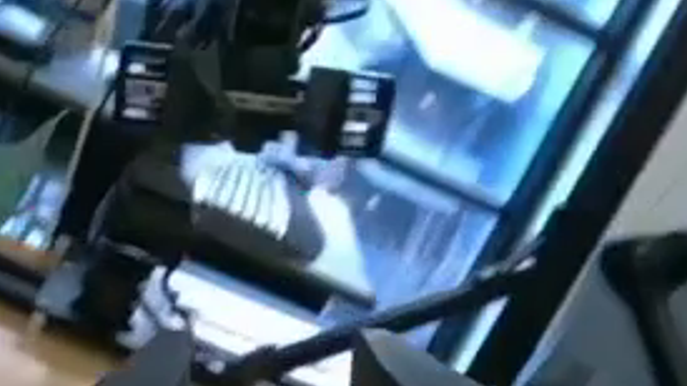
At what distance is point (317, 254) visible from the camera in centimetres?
110.5

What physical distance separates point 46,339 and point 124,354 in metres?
0.077

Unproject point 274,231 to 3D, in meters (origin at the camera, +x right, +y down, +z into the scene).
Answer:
(-0.094, 0.051, 1.063)

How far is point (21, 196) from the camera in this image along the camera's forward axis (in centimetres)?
41.0

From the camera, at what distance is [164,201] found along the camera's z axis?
72.5 centimetres

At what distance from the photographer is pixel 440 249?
11.649ft

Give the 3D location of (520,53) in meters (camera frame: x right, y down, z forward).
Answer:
(0.674, -0.545, 3.392)

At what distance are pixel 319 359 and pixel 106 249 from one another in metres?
0.232

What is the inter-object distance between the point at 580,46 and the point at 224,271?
265.1cm

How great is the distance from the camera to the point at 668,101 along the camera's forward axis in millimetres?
756

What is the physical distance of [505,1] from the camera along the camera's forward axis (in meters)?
3.355

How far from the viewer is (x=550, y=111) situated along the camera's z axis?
3443mm

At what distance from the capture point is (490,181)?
349.9cm

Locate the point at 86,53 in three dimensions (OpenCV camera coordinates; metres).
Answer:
(-0.415, -0.225, 1.270)

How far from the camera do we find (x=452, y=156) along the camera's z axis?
3489 millimetres

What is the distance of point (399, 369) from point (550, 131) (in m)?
3.458
